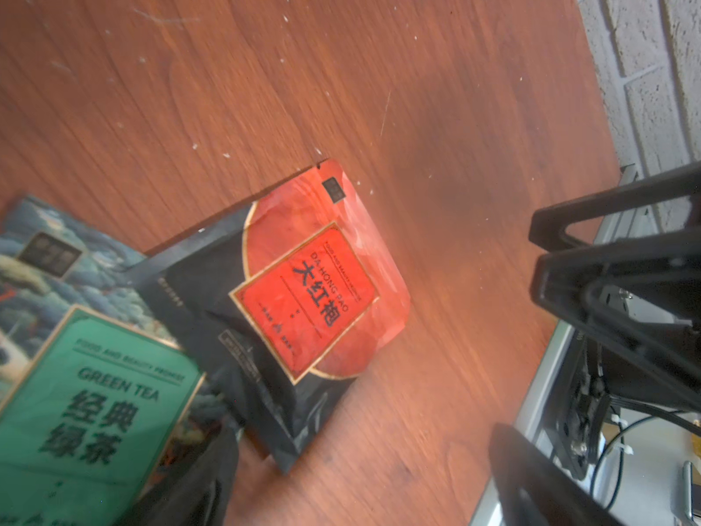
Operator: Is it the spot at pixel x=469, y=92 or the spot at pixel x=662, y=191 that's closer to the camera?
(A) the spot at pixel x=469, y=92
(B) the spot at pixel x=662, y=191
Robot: (B)
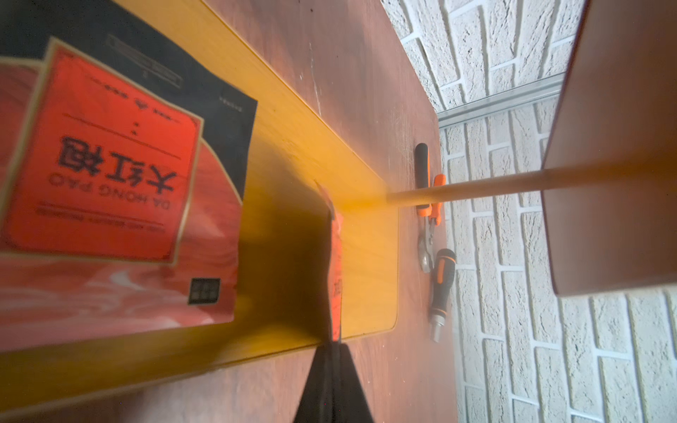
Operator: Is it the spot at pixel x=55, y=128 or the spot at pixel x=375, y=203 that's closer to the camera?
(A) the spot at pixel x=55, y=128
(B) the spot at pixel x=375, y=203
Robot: (A)
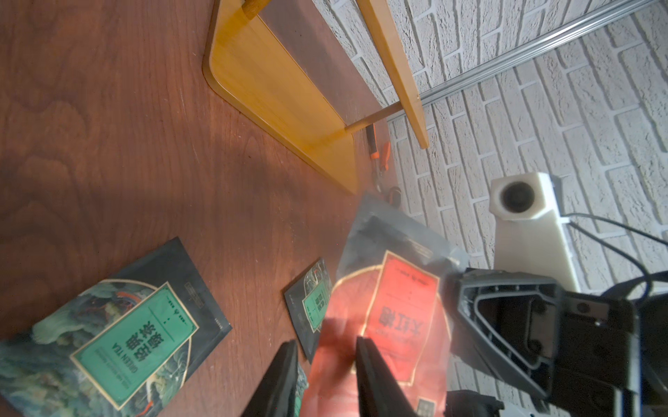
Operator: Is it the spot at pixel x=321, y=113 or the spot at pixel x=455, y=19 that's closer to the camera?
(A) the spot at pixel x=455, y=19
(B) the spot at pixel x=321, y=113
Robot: (B)
